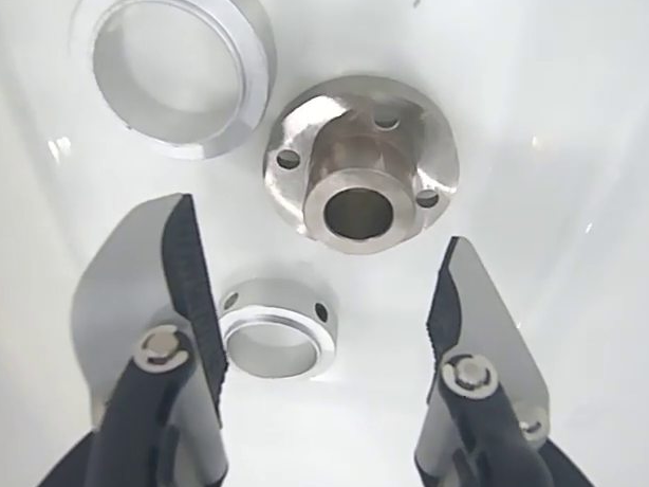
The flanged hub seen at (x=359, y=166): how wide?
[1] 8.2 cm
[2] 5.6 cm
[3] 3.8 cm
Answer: 2
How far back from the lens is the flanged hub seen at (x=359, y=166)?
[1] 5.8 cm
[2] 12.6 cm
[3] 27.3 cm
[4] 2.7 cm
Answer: 2
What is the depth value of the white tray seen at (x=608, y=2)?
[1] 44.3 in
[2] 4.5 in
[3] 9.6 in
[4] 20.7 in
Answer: 2
